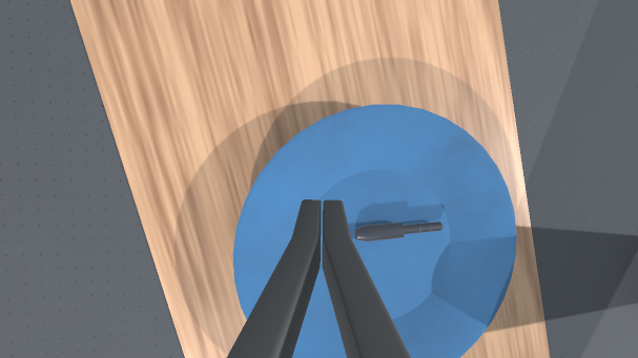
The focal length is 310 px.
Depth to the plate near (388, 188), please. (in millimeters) roughly 217 mm
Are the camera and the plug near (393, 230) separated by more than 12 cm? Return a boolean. true
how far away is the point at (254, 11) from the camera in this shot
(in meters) roughly 0.196 m
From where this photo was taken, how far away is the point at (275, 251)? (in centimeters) roughly 20.2 cm
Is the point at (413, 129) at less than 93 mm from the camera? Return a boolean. false
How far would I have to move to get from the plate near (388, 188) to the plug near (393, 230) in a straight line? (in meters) roughly 0.029 m
